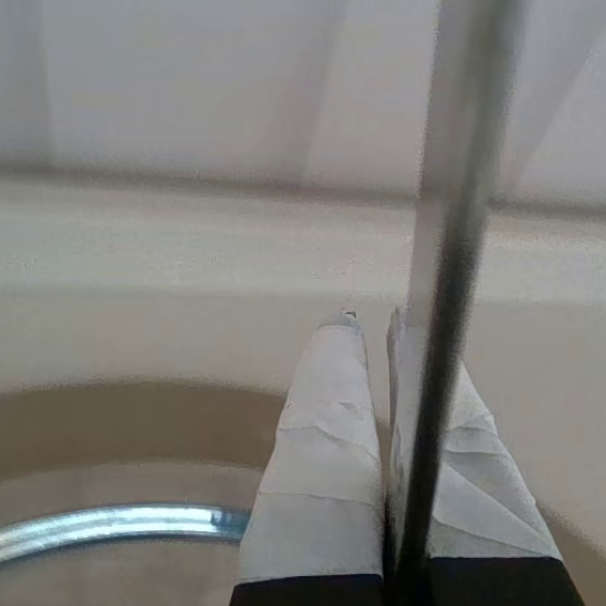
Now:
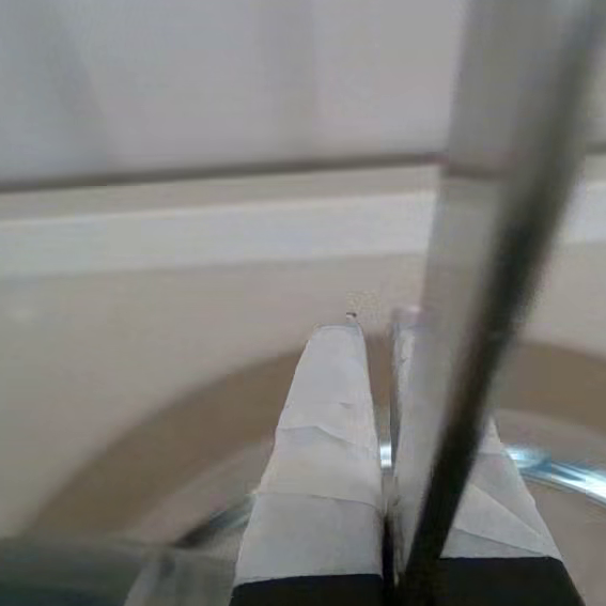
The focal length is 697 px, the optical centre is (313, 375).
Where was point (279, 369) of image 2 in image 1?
[2, 421]
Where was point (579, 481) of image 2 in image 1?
hidden
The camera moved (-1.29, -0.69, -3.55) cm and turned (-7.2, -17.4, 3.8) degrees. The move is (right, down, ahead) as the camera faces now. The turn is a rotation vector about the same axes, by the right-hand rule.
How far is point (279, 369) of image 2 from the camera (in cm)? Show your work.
Match in image 1: (2, 421)
Lens distortion: small
Without the rotation = (2, 421) rotated by (7.2, 17.4, -3.8) degrees = (233, 345)
Parallax in x = 233 − 279 = -46 px
Pixels from centre = 233 − 313 = -80 px
Depth = (focal length × move right − pixels from centre × move ahead) / parallax = (697 × (-1.29) − (-80) × (-3.55)) / (-46) = (-899.13 − 284) / (-46) = -1183.13 / (-46) = 25.7 cm
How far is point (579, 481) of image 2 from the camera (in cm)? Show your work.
Match in image 1: hidden, so can't triangulate
Depth by eye ≈ 20.8 cm
